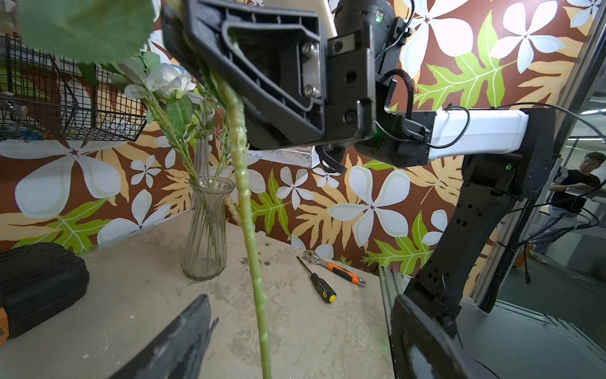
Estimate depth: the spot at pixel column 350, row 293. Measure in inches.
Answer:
22.4 in.
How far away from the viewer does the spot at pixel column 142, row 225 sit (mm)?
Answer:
664 mm.
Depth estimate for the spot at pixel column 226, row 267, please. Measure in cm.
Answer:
55.4 cm.
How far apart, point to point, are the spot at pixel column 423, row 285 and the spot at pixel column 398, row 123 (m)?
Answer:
0.323 m.
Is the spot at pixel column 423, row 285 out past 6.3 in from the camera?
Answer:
Yes.
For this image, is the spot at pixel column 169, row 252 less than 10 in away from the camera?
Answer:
No.
